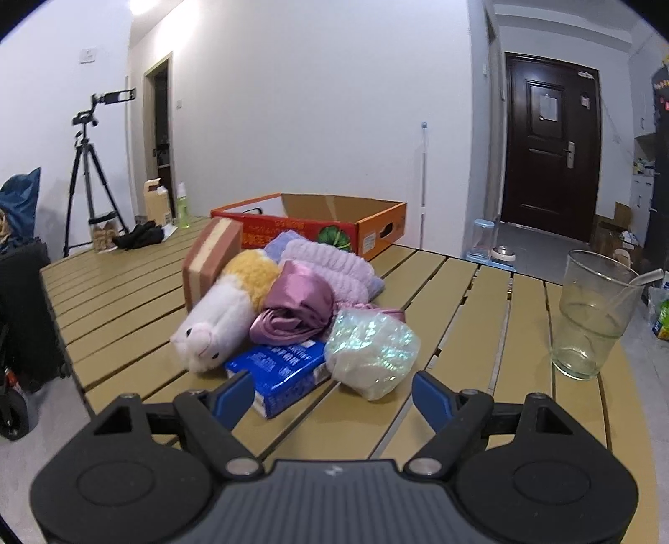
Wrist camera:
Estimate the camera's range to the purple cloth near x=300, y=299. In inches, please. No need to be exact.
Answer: Approx. 9 inches.
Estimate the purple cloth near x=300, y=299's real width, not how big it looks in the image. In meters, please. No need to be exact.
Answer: Approx. 0.05 meters.
